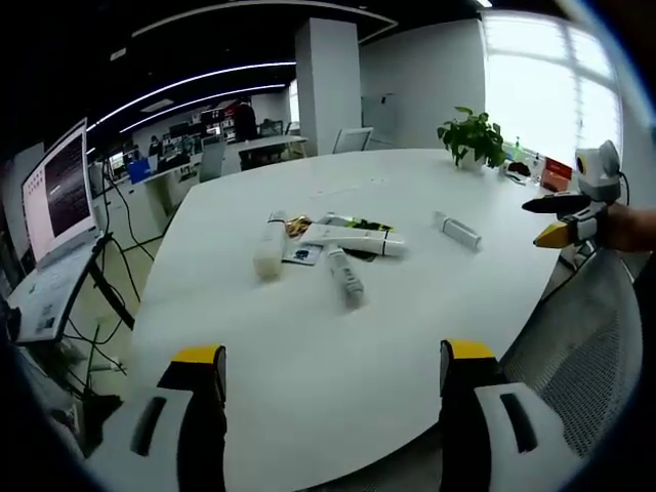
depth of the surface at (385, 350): 223 millimetres
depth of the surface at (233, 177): 927 millimetres
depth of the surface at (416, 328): 243 millimetres
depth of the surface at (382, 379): 192 millimetres
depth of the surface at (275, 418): 158 millimetres
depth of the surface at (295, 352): 228 millimetres
